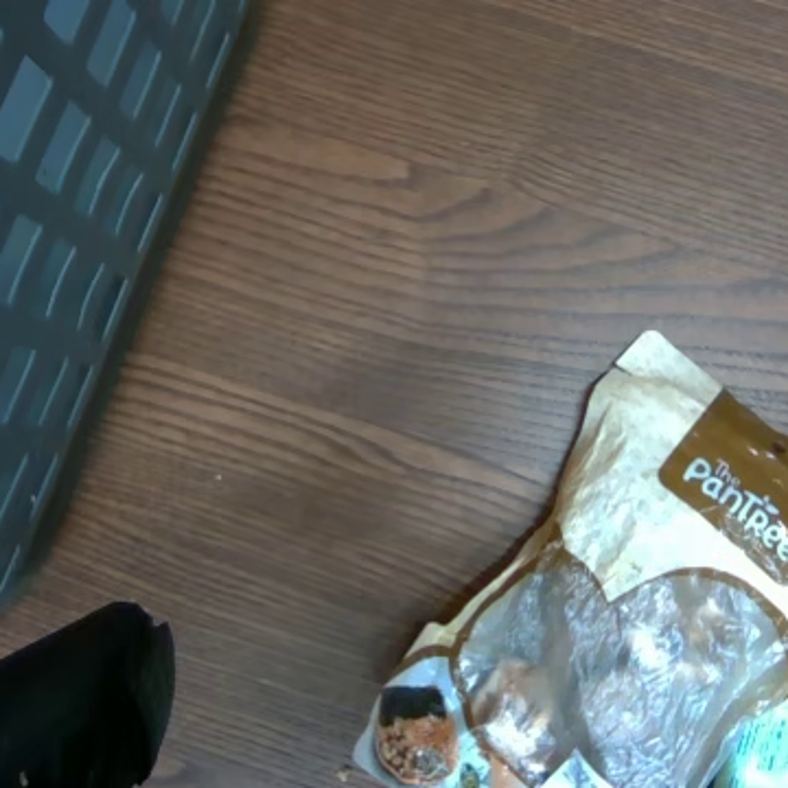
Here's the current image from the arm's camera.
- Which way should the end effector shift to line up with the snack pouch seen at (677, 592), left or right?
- Right.
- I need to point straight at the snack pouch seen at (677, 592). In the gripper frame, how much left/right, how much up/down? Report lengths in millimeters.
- Move the gripper 70 millimeters to the right and 122 millimeters down.
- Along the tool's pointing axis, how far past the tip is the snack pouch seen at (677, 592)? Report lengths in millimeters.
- Around 149 millimeters to go.
